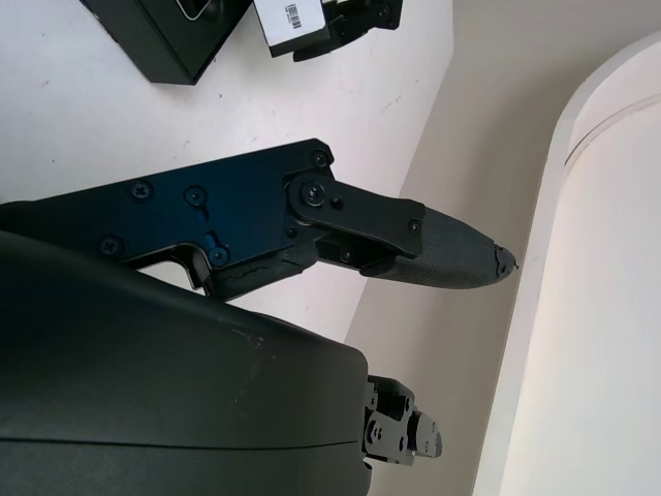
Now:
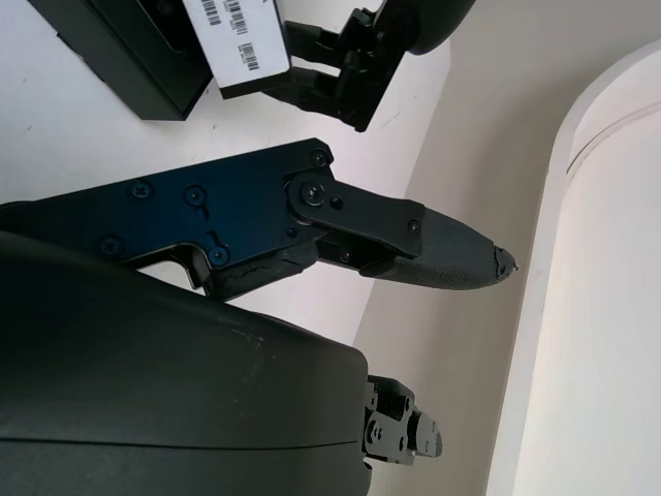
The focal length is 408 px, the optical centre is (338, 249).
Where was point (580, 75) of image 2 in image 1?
[582, 66]
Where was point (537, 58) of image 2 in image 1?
[540, 47]
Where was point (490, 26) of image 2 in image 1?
[493, 14]
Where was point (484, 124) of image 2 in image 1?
[485, 112]
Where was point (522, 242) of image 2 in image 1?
[519, 229]
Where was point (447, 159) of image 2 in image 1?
[447, 146]
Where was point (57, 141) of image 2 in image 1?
[70, 98]
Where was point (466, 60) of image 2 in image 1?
[469, 47]
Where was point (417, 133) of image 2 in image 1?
[419, 118]
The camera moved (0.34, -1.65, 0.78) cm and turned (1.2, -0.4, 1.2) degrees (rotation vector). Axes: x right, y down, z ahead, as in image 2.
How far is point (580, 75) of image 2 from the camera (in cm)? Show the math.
Same point in image 1: (582, 66)
Lens distortion: small
Without the rotation = (582, 66) rotated by (-1.2, 0.4, -1.2) degrees = (580, 70)
Parallax in y = 70 - 75 = -5 px, too small to triangulate
Depth by eye ≈ 94.7 cm
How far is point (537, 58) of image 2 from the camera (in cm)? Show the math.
Same point in image 1: (540, 47)
Lens distortion: small
Without the rotation = (540, 47) rotated by (-1.2, 0.4, -1.2) degrees = (537, 53)
Parallax in y = 53 - 58 = -5 px, too small to triangulate
Depth by eye ≈ 98.3 cm
